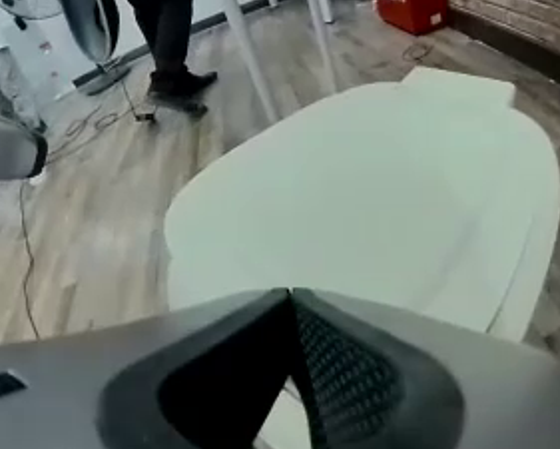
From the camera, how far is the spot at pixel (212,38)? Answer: 1895 mm
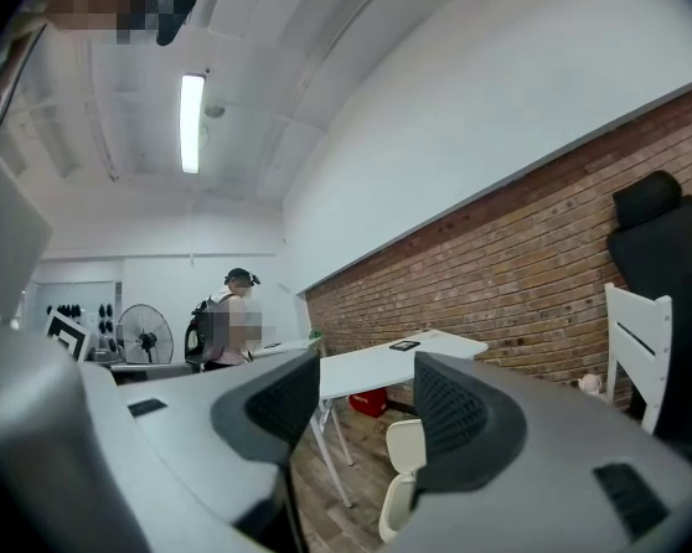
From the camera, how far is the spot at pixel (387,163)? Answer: 1193 mm
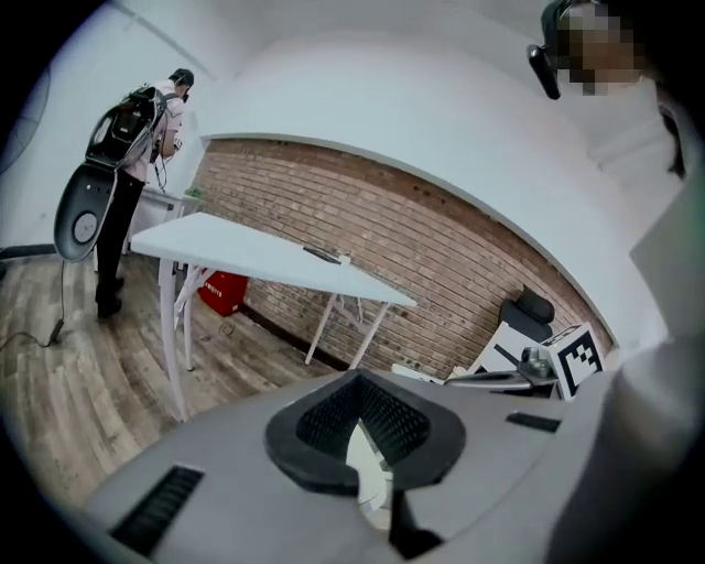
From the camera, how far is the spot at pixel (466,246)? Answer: 924 mm
